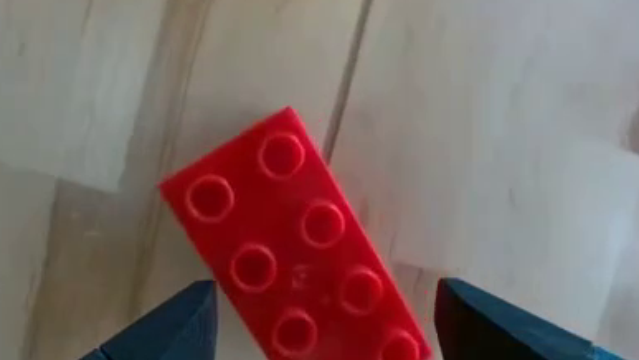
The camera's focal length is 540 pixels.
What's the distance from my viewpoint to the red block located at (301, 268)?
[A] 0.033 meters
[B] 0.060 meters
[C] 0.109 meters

[C]

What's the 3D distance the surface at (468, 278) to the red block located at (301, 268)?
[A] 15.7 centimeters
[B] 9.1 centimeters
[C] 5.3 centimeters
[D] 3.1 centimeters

[C]

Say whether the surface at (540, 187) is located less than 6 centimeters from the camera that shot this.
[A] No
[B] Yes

[A]

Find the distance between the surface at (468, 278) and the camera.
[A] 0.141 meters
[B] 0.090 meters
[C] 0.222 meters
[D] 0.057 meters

[A]

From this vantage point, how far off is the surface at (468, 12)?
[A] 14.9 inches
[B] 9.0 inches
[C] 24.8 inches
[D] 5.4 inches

[D]

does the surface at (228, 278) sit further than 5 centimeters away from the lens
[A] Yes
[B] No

[A]

